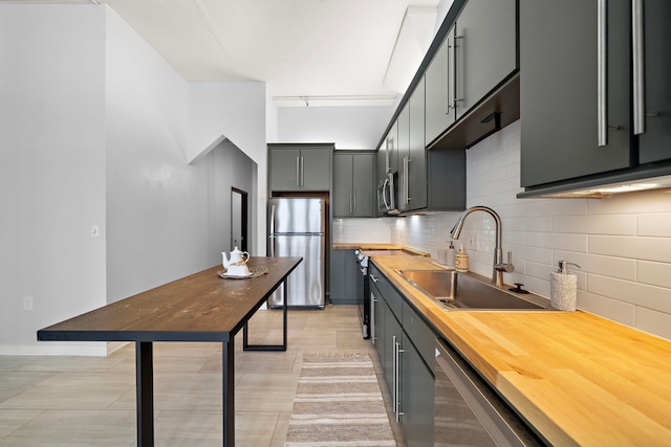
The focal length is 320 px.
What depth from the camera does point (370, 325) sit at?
3.38 m

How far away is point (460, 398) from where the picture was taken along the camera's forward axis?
85 centimetres

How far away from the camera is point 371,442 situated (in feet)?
6.16

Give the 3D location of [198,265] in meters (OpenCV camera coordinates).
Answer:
(-2.17, 0.66, 5.14)

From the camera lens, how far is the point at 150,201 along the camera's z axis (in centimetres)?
381

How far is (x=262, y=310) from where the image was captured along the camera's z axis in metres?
4.71

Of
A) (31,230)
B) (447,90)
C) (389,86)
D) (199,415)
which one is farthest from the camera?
(389,86)

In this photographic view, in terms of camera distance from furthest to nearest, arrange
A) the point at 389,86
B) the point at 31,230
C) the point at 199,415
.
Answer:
the point at 389,86
the point at 31,230
the point at 199,415

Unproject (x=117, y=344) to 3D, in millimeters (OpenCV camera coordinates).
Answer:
(-2207, 1234, 3291)

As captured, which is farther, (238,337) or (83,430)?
(238,337)

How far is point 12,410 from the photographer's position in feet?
7.35

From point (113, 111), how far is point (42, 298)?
1.95m

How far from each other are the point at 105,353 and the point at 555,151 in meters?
3.86

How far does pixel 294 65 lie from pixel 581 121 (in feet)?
13.1

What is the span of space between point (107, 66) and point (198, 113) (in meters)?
1.65

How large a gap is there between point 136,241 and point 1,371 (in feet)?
4.93

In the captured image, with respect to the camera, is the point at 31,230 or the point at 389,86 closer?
the point at 31,230

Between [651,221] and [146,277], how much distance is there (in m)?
4.23

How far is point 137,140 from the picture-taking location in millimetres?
3596

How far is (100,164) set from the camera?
3123 mm

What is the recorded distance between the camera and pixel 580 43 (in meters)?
0.82

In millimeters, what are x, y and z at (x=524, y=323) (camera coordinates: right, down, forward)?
(631, 335, 1081)
